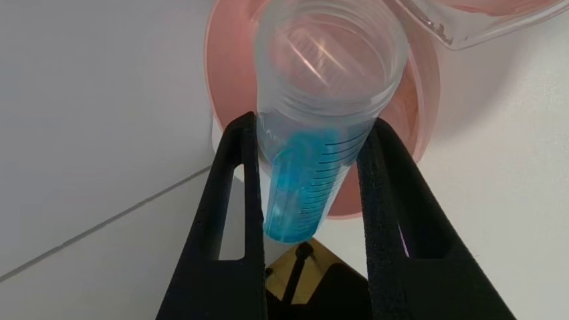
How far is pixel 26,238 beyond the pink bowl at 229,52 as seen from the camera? Approx. 1.8 in.
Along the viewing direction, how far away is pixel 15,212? Approx. 12.0 in.
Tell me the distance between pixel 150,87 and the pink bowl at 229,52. Approx. 3.7 in.
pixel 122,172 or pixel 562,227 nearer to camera Pixel 562,227.
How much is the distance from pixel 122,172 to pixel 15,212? Approx. 3.4 in.
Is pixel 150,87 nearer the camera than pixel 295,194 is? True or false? False.
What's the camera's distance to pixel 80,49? Approx. 10.8 in.
